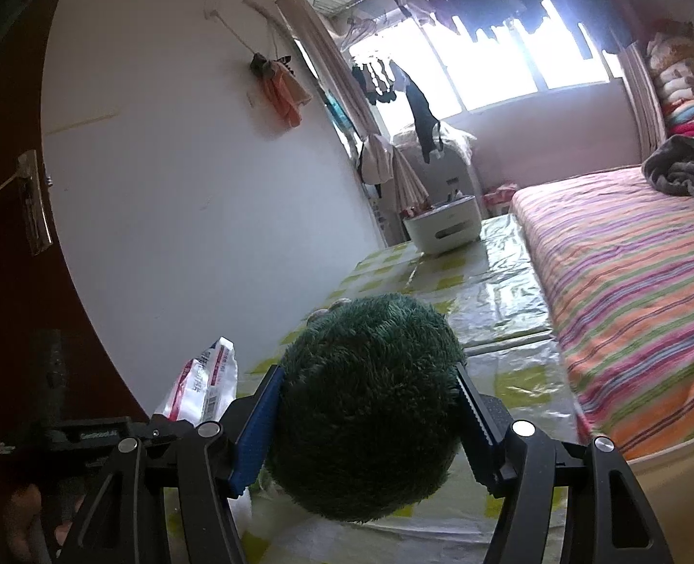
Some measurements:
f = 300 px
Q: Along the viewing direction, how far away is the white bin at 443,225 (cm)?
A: 73.8 centimeters.
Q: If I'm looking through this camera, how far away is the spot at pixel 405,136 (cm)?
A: 191.9 centimeters.
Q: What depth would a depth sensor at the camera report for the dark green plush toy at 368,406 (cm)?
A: 8.7 centimeters.
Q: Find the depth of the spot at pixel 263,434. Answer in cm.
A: 8.5 centimeters.
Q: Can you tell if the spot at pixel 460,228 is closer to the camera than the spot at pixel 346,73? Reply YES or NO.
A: YES.
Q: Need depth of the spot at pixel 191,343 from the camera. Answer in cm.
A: 68.5 centimeters.
